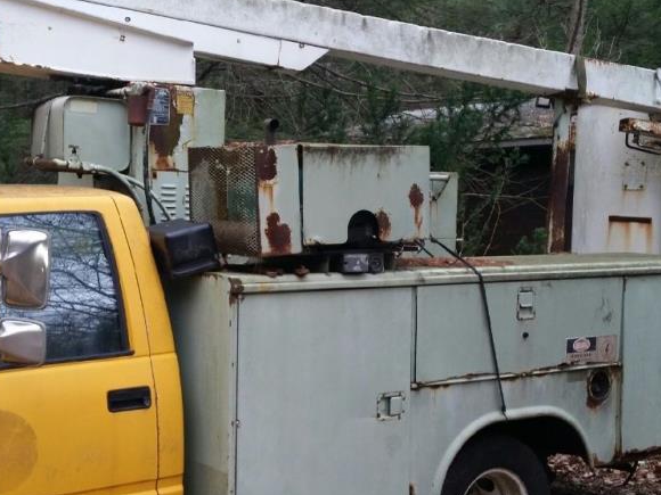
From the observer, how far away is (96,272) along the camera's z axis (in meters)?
4.85

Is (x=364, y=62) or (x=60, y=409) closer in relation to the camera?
(x=60, y=409)

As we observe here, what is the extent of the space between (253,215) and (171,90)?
1006 mm

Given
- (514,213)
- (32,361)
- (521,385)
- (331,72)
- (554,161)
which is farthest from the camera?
(514,213)

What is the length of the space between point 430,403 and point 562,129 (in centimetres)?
264

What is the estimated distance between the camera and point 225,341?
192 inches

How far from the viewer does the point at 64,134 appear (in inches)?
222

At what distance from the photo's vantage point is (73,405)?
4.60 meters

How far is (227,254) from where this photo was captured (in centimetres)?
530

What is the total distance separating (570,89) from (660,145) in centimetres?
88

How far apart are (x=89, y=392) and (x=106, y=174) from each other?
141 centimetres

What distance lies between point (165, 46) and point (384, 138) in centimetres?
675

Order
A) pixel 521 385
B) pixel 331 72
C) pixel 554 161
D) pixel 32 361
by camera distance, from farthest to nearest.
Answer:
pixel 331 72, pixel 554 161, pixel 521 385, pixel 32 361

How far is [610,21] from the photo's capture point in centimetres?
1573

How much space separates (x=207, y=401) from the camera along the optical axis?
4957mm

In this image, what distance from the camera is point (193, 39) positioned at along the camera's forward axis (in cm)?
582

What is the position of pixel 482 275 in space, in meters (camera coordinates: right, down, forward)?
(0.75, 0.14, 5.77)

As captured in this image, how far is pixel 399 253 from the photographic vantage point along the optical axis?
228 inches

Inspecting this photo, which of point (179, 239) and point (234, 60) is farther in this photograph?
point (234, 60)

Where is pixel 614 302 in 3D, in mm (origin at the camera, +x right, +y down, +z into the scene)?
(1549, 302, 6369)

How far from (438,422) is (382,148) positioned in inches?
54.1

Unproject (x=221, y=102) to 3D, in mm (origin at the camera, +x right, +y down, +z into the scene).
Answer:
(-578, -765, 6033)
